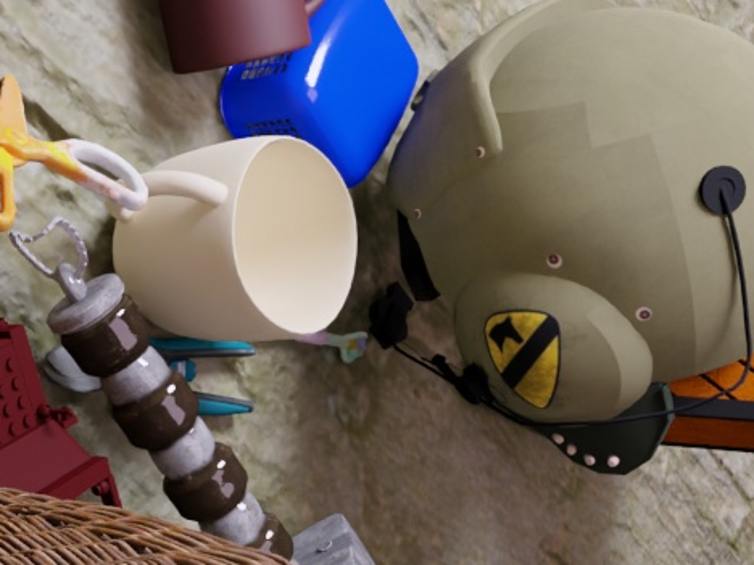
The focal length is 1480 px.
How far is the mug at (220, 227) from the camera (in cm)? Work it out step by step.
Edges: (112, 240), (358, 240)
Real span ≈ 12.1 cm
Span in pixels = 358 − 112 = 246 px
Distance from the camera = focal length × real span / span in pixels = 1480 × 12.1 / 246 = 72.8 cm
